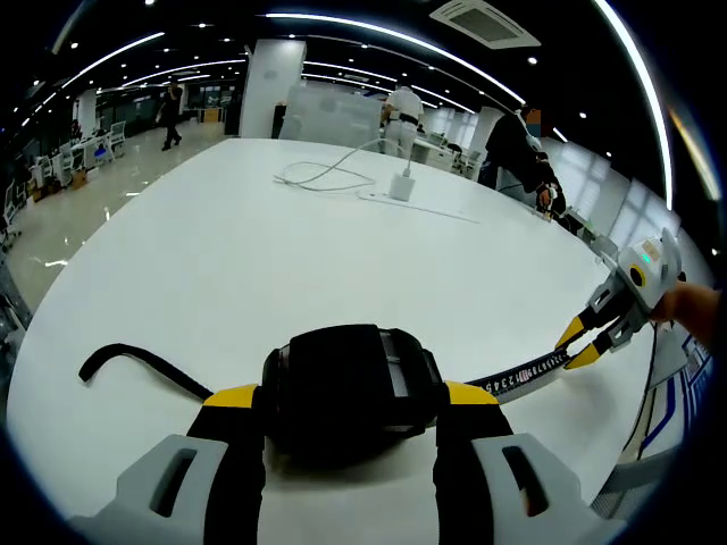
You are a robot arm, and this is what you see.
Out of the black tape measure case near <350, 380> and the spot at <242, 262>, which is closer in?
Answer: black tape measure case near <350, 380>
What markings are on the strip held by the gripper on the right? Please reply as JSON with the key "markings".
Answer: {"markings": "white numbers on a black background"}
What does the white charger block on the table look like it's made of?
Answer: It looks like it's made of plastic.
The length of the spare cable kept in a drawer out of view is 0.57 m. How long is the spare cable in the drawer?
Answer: It's 0.57 m long.
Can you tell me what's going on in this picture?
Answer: A gripper with yellow-tipped fingers holds a black tape measure over a white table while a second gripper on the right holds the end of its tape, with people in an office behind.
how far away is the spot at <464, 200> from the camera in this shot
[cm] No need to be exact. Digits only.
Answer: 67
